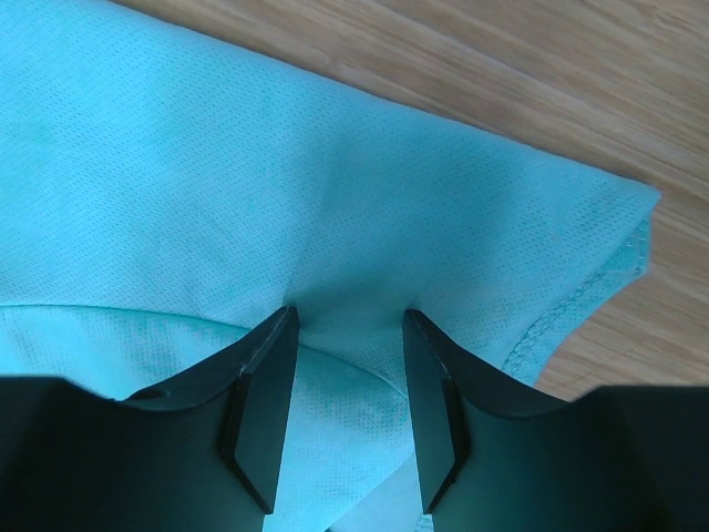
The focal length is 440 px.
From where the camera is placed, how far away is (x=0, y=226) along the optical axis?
0.144 m

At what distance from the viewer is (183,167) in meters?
0.137

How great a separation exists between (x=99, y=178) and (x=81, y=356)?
6.6 cm

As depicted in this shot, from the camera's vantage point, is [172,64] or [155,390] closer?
[155,390]

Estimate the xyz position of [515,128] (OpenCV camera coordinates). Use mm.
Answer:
(49, -42, 132)

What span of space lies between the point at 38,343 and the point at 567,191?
0.619 feet

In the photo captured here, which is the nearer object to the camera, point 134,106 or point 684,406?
point 684,406

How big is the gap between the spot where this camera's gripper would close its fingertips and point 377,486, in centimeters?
7.0

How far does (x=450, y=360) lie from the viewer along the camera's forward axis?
9.6 cm

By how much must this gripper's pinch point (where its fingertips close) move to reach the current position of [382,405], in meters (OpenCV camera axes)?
(0.012, 0.032, 0.007)

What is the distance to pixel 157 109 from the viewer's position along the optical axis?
131mm

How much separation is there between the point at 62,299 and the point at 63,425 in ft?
0.450

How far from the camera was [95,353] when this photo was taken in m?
0.155

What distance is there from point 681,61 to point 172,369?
189mm

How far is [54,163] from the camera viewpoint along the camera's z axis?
0.138 meters

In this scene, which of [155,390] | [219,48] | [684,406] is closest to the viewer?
[684,406]

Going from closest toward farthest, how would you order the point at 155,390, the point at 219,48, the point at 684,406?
the point at 684,406
the point at 155,390
the point at 219,48

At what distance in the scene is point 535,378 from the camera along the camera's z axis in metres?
0.154

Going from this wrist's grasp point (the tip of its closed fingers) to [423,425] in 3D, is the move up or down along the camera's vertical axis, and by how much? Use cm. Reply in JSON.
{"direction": "down", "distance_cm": 2.2}

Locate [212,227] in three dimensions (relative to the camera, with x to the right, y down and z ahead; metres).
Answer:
(-0.048, -0.012, 0.143)

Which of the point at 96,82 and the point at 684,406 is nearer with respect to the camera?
the point at 684,406

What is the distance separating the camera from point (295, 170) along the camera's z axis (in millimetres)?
136

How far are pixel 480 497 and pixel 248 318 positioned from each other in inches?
4.07

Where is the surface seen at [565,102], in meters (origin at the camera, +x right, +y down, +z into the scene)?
(0.063, -0.049, 0.129)

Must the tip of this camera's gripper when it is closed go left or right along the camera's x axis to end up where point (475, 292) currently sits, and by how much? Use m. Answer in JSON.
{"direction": "right", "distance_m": 0.042}

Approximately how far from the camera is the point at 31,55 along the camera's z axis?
12.8cm

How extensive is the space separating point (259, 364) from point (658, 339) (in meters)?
0.138
